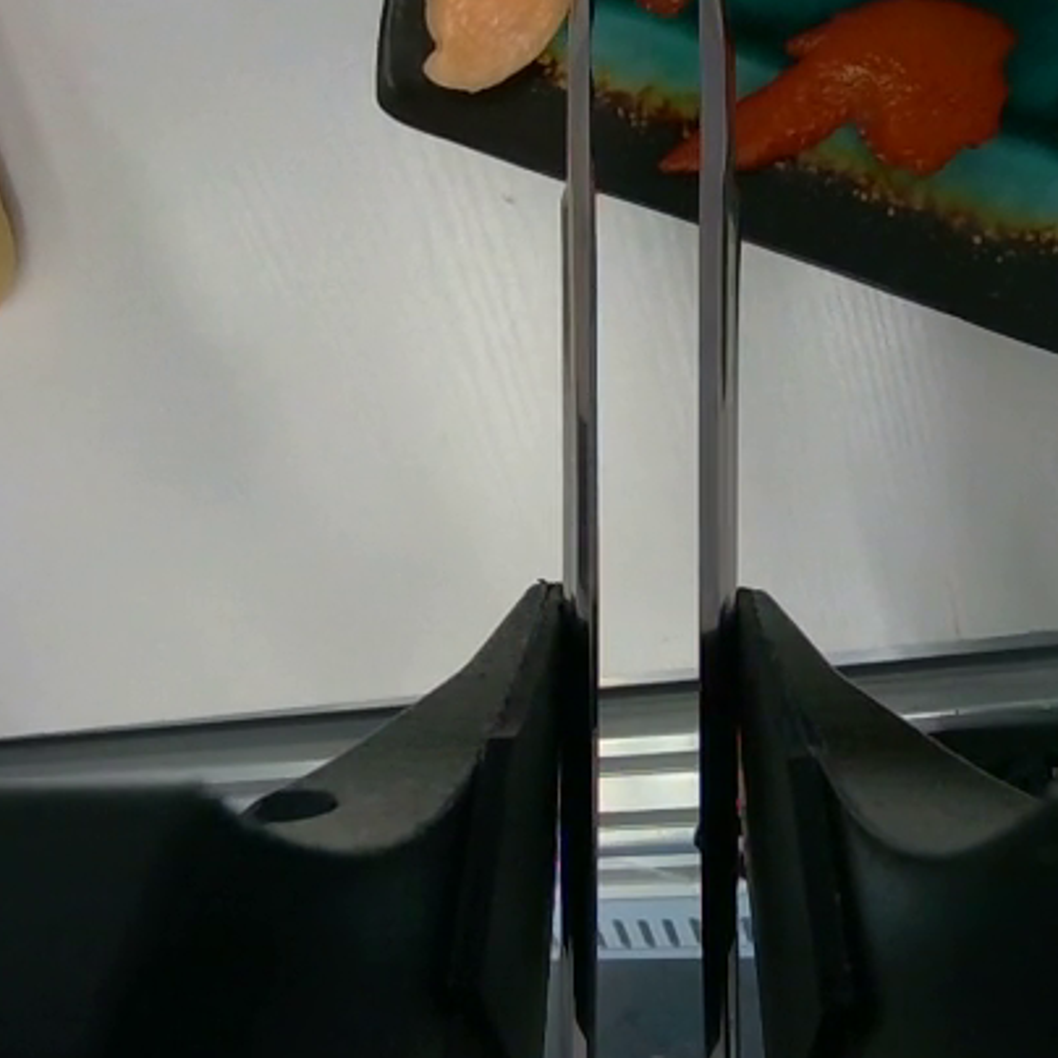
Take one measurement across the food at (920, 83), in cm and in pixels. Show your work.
Actual size ≈ 5.2 cm
Edge pixels: (771, 81), (1004, 85)
Size in the image = √((1004 − 771)² + (85 − 81)²) = 233 px
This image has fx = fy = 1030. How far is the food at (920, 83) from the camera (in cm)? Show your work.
Distance from the camera = focal length × actual size ÷ size in the image = 1030 × 5.2 ÷ 233 = 23.0 cm
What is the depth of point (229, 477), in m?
0.352
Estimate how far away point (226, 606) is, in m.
0.384
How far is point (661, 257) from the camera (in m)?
0.285
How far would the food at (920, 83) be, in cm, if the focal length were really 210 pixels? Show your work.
Distance from the camera = focal length × actual size ÷ size in the image = 210 × 5.2 ÷ 233 = 4.7 cm
